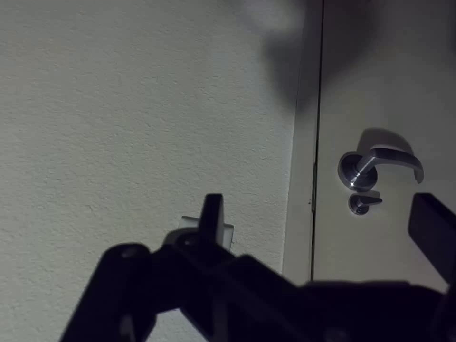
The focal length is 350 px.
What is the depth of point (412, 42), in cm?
85.7
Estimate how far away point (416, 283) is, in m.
0.532
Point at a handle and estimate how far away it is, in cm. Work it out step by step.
Pixel: (381, 156)
Endpoints: (360, 159), (422, 168)
Size in pixels = sqrt((422 - 360)^2 + (168 - 159)^2) = 63 px
Real size ≈ 10.1 cm
Depth = focal length * real size / size in pixels = 350 * 10.1 / 63 = 56.1 cm
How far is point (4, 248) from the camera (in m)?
0.417
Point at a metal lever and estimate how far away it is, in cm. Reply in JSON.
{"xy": [357, 172], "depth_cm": 58.6}
